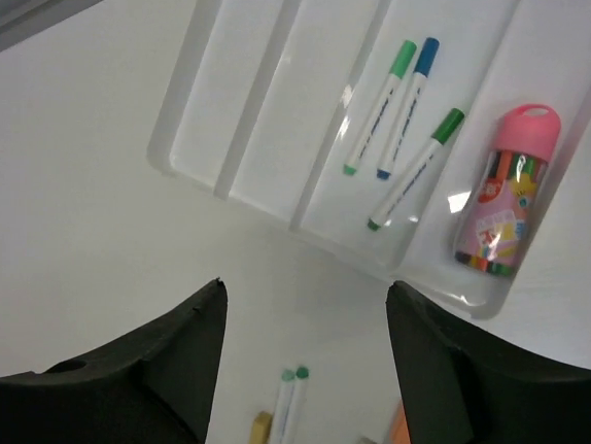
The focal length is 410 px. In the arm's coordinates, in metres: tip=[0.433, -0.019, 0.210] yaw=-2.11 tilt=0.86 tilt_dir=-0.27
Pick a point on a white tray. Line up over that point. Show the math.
White tray: at (282, 64)
Spot straight below the gripper: (381, 242)
Gap right in the picture ≈ -0.092 m
Gap up in the picture ≈ 0.166 m
Picture right, in the arm's axes = (cos(yaw), sin(yaw)) = (cos(-2.11), sin(-2.11)) = (-0.513, -0.858)
Picture up, in the arm's axes = (-sin(yaw), cos(yaw)) = (0.858, -0.513)
Move = gap right × picture right + gap up × picture up = -0.092 × (-0.513, -0.858) + 0.166 × (0.858, -0.513) = (0.190, -0.006) m
New position = tip + move = (0.433, -0.019) + (0.190, -0.006) = (0.623, -0.025) m
Length of the move = √(0.190² + (-0.006)²) = 0.190 m
Lined up before moving (within 0.02 m)? 0.190 ≥ 0.02, so no
